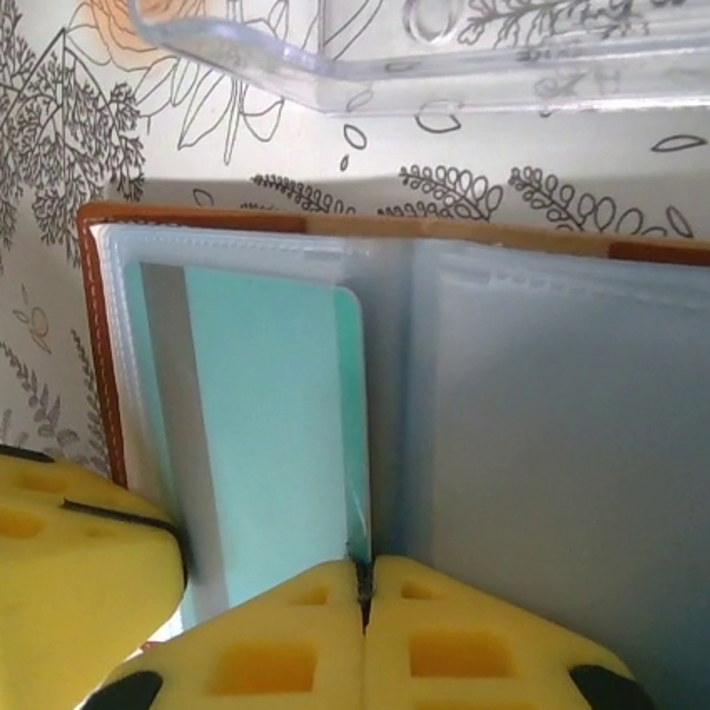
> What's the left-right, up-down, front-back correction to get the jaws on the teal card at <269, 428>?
1.4 centimeters to the left, 1.8 centimeters up and 1.5 centimeters forward
